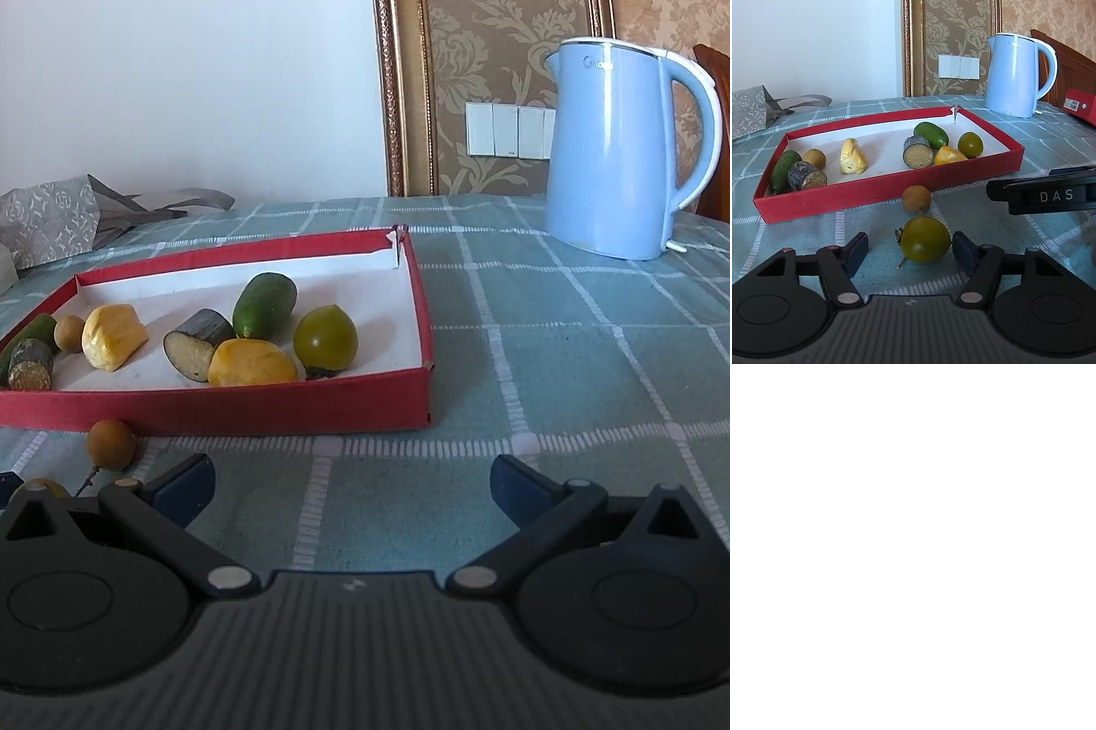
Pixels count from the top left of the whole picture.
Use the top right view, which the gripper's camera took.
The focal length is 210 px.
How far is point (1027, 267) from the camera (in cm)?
7.4
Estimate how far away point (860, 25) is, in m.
0.587
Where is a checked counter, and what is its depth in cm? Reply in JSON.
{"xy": [1052, 157], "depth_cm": 30.1}
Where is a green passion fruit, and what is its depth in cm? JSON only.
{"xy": [925, 238], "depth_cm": 13.9}
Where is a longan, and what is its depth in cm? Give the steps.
Position in the image: (916, 199)
Opposite edges: (901, 200), (931, 197)
Size in the image = √((931 - 901)² + (200 - 197)²) = 30 px
True size ≈ 2.7 cm
Depth = focal length · true size / size in the image = 210 · 2.7 / 30 = 18.9 cm
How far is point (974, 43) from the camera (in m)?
0.644
